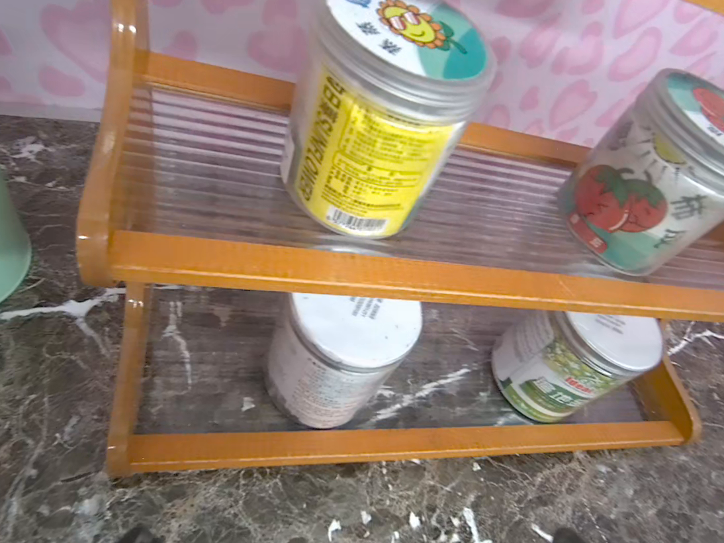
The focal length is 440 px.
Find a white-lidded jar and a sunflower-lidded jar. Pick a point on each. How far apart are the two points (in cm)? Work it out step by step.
White-lidded jar: pixel (345, 339), depth ≈ 24.7 cm
Sunflower-lidded jar: pixel (393, 85), depth ≈ 17.2 cm
Difference in the image plane ≈ 10.0 cm
Depth difference = 24.7 - 17.2 = 7.5 cm
Straight-line distance = √(difference in the image plane² + depth difference²) = √(10.0² + 7.5²) = 12.5 cm
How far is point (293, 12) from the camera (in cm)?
41.9
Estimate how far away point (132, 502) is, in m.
0.28
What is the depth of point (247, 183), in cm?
22.9
